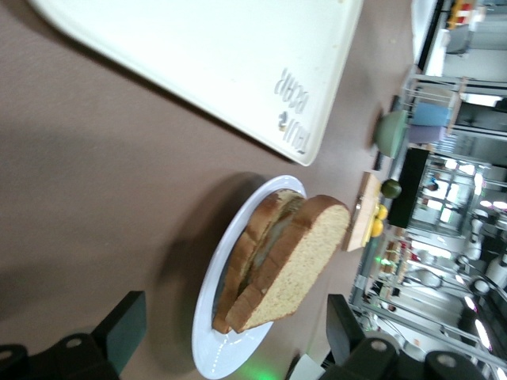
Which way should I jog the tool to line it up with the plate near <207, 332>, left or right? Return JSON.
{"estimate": "left"}
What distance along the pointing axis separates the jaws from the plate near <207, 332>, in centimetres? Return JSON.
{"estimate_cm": 10.2}
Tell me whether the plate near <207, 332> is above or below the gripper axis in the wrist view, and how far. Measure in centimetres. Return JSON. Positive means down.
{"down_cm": 7.1}
